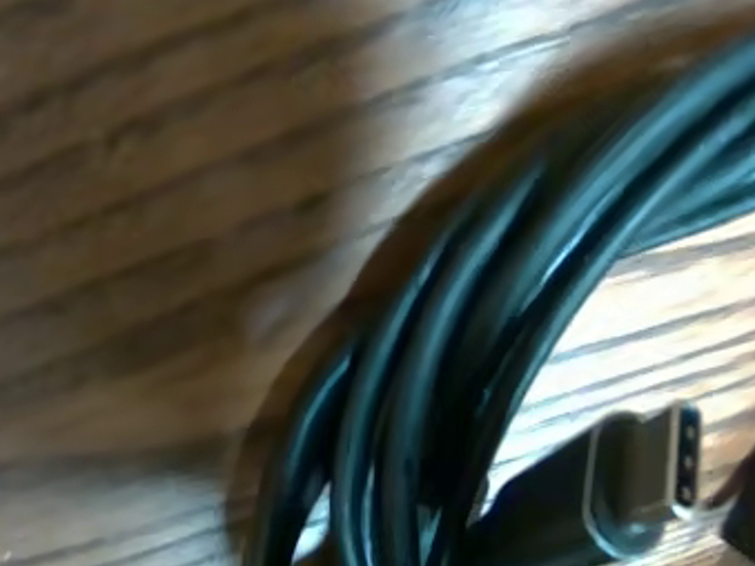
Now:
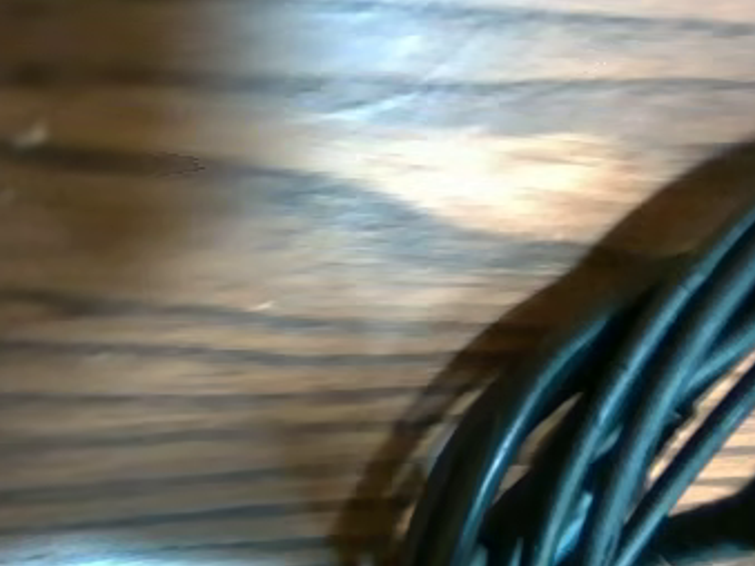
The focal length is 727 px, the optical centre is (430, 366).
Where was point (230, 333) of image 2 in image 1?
out of view
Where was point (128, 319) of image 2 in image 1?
out of view
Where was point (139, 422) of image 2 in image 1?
out of view
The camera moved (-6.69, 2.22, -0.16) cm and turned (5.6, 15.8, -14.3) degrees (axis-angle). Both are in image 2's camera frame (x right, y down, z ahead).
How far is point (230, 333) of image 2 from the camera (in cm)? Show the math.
Match in image 1: out of view, so can't triangulate
Estimated depth ≈ 7.6 cm
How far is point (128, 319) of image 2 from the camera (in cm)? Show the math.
Match in image 1: out of view, so can't triangulate
Estimated depth ≈ 7.2 cm
